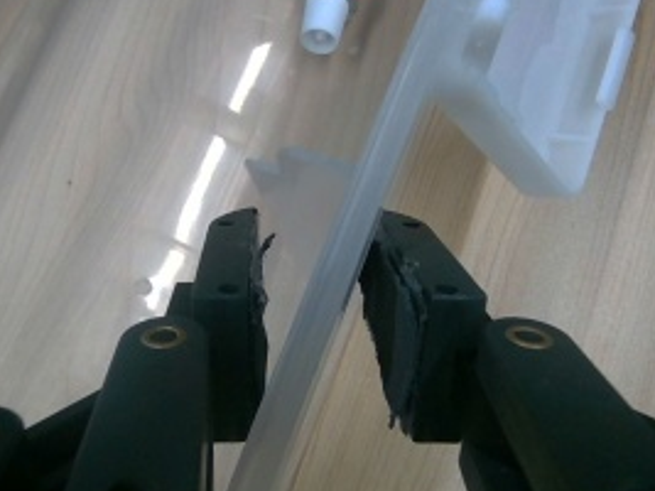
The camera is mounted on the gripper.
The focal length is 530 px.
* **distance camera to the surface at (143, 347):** 7.2 centimeters
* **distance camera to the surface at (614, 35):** 13.3 centimeters
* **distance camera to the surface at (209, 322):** 7.9 centimeters
